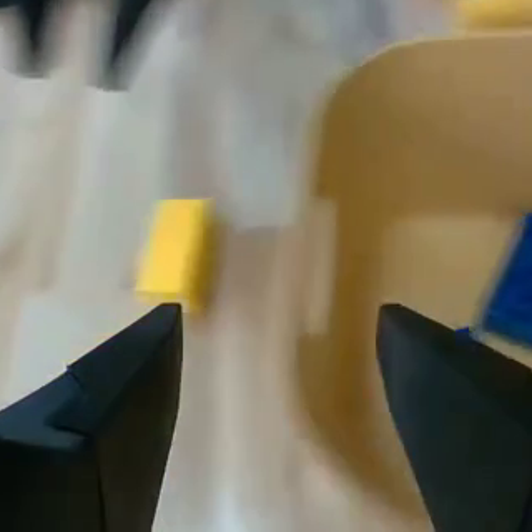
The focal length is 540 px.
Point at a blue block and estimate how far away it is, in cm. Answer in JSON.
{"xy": [531, 296], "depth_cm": 25.1}
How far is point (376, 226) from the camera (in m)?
0.297
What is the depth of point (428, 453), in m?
0.084
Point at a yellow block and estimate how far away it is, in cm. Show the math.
Location: (180, 251)
Endpoints: (147, 245), (212, 257)
Span in pixels = √((212 − 147)² + (257 − 245)²) = 66 px
Real span ≈ 3.9 cm
Depth = focal length × real span ÷ span in pixels = 540 × 3.9 ÷ 66 = 31.9 cm
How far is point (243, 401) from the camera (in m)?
0.278
